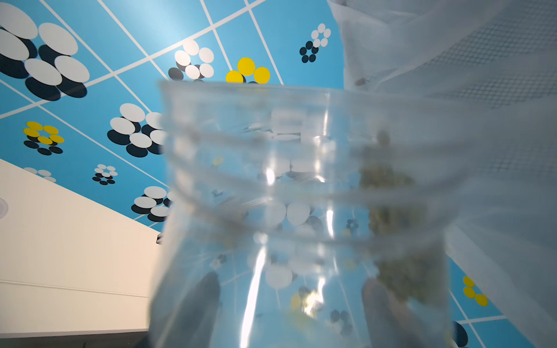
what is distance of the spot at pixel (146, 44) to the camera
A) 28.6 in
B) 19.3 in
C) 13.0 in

C

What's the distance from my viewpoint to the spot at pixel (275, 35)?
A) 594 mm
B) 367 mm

B

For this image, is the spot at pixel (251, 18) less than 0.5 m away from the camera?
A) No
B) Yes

B

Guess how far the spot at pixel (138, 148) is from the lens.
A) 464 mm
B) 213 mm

A

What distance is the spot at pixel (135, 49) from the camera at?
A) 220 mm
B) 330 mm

B

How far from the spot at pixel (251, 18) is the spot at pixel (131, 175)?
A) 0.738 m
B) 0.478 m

B

